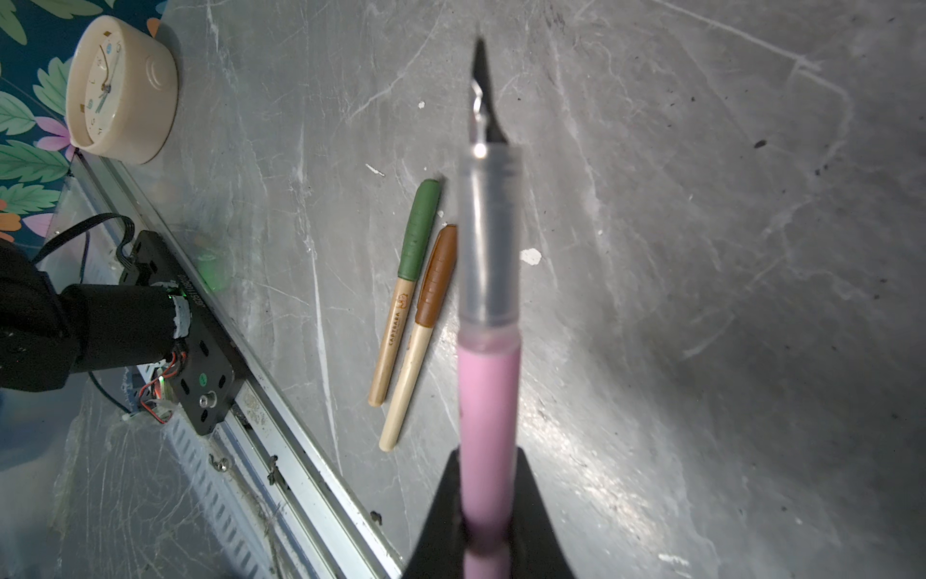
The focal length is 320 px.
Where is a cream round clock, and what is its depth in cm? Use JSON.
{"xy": [120, 103], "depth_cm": 29.8}
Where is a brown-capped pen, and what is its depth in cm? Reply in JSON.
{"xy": [442, 262], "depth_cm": 18.8}
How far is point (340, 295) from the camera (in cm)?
23.2
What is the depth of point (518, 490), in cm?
7.5
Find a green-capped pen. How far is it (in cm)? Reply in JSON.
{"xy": [429, 189], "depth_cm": 19.3}
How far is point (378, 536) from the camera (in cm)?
20.9
